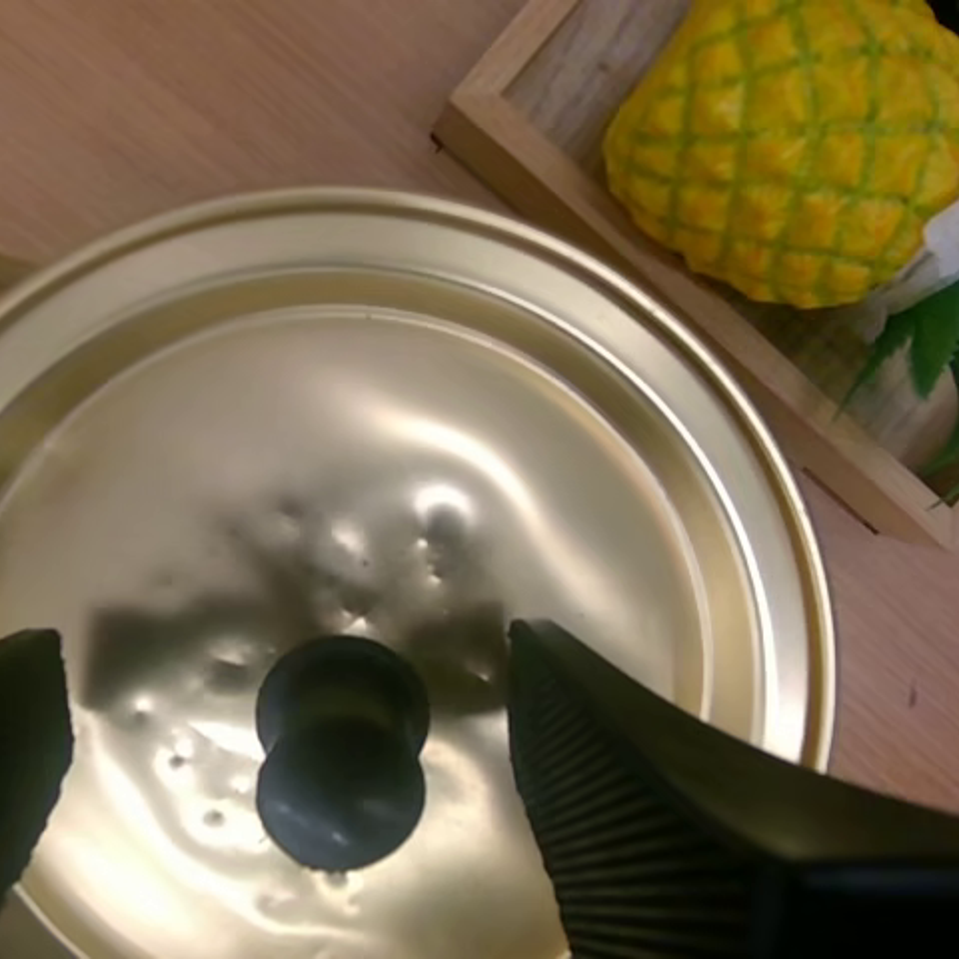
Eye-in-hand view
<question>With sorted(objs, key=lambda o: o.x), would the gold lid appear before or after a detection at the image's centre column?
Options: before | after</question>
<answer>before</answer>
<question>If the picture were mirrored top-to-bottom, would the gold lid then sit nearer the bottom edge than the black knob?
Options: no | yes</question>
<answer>yes</answer>
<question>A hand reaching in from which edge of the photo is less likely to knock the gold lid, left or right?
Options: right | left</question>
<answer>right</answer>
